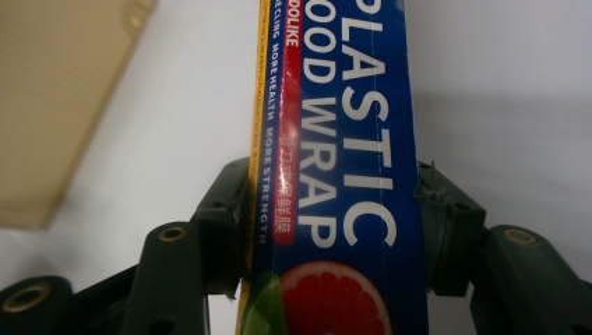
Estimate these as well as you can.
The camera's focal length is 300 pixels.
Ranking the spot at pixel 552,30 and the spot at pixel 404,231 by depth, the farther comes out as the spot at pixel 552,30.
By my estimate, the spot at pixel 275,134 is 0.08 metres from the camera.
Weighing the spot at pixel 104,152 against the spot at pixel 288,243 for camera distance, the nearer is the spot at pixel 288,243.
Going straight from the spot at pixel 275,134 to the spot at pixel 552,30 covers 0.17 metres.
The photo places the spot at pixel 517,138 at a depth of 0.14 metres.
